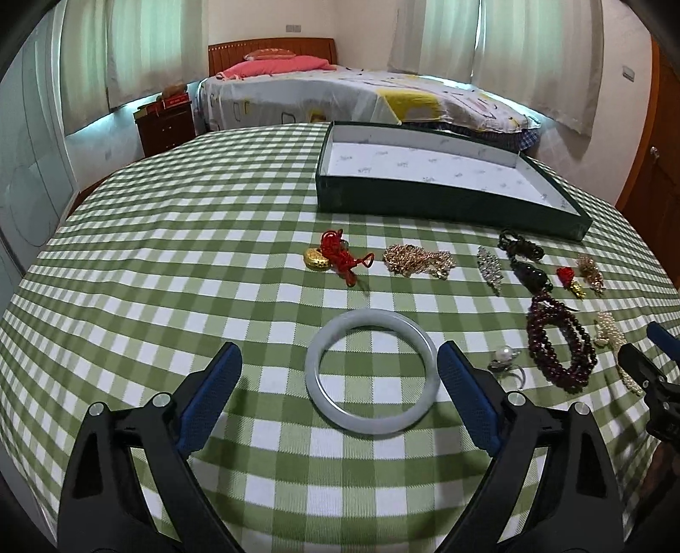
Q: I'd like the distance from the camera to the surface at x=229, y=181. Measure in centimeters. Number only.
A: 27.6
Q: What is the distance between the matt woven green-check cloth seen at x=170, y=272 and the surface at x=515, y=201, measured point to point (centimeters)? Number only.
A: 30.5
Q: Depth estimate for the surface at x=172, y=157, please. Measure in centimeters. Number only.
A: 36.4
Q: Looking at this photo, what's the depth of the matt woven green-check cloth seen at x=170, y=272 (centimeters)? Number only.
A: 17.2
Q: Find the depth of the surface at x=515, y=201. Measure in centimeters. Number only.
A: 20.0
